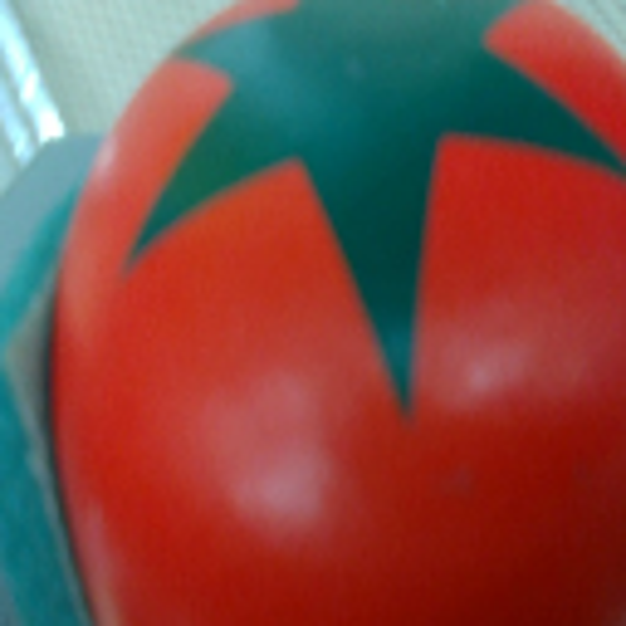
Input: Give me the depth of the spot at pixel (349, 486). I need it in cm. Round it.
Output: approx. 4 cm
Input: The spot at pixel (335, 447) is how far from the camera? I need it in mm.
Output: approx. 43 mm
